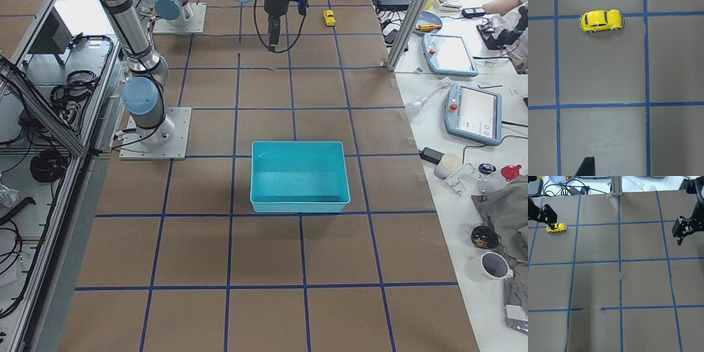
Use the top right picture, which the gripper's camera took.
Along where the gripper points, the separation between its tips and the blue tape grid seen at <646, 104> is 33.3 cm.
